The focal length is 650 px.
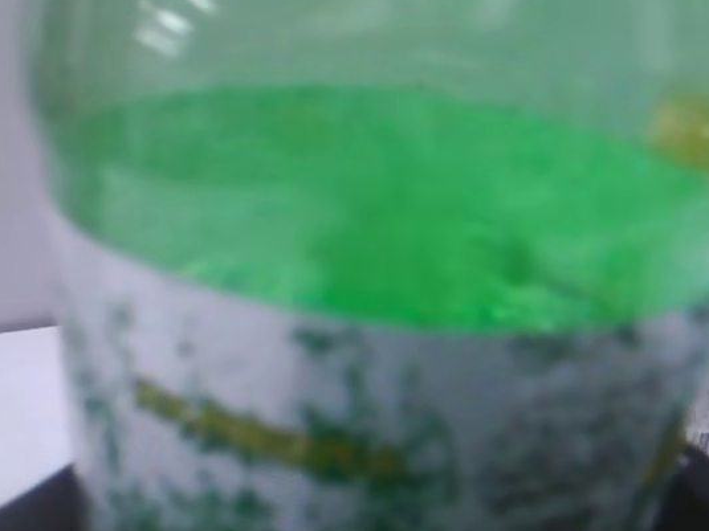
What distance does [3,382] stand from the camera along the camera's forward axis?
0.685ft

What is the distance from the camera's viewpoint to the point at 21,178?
268mm

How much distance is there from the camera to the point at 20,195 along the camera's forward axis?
0.270 metres

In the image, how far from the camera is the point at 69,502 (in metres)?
0.080

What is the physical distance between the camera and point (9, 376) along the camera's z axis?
21.2cm

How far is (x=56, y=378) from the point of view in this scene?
213 millimetres
